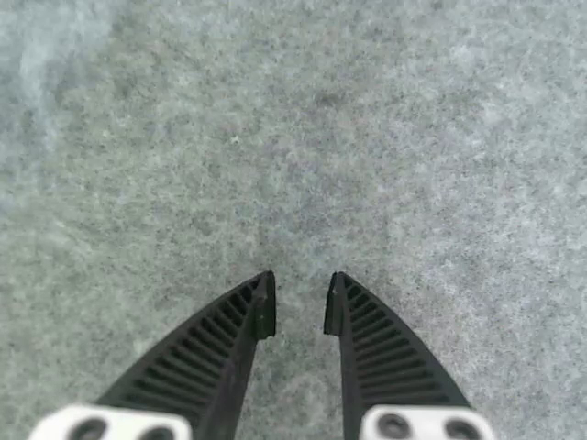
(1) Range to point (228, 34)? In mm, please. No need to be exact.
Solution: 140 millimetres
(2) please estimate depth for point (186, 258)
In mm, please. No need to be exact.
Solution: 132 millimetres
(3) Need depth of point (483, 206) from the camera. In mm, please. No need to be exact.
Solution: 149 millimetres
